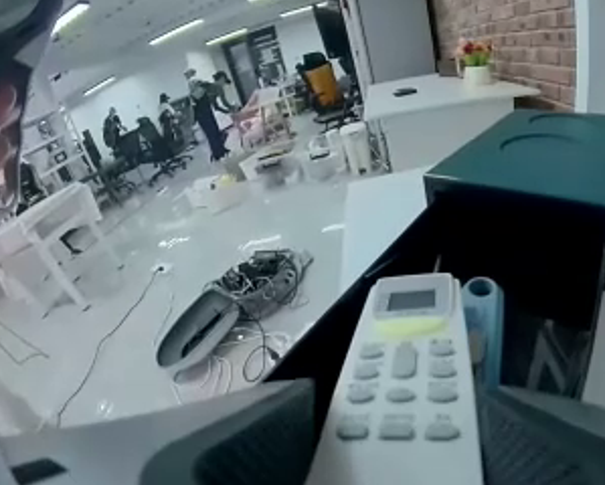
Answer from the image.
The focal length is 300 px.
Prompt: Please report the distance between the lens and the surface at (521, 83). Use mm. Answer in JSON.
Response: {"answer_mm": 895}

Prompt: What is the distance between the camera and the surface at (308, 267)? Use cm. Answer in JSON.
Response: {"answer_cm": 168.5}

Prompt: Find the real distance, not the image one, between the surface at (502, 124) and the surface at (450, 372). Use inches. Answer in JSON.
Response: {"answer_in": 11.9}

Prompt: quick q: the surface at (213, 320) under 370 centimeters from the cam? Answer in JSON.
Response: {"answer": true}

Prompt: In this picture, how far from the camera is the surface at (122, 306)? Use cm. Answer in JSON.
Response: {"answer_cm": 204.0}

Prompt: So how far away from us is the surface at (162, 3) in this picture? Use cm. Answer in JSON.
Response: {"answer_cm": 358.5}

